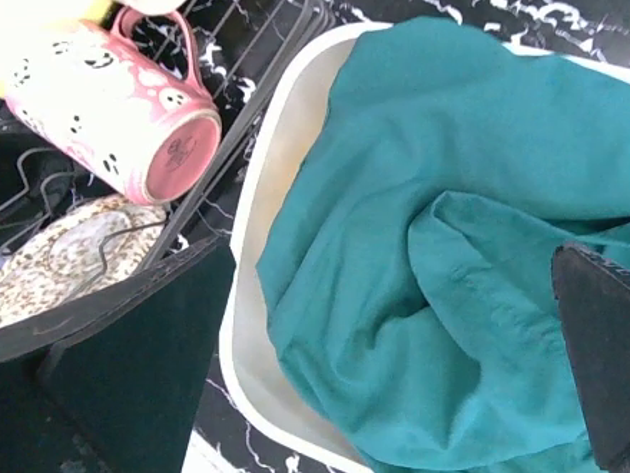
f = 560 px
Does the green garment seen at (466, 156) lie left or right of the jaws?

Right

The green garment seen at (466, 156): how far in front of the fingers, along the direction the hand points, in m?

0.10 meters

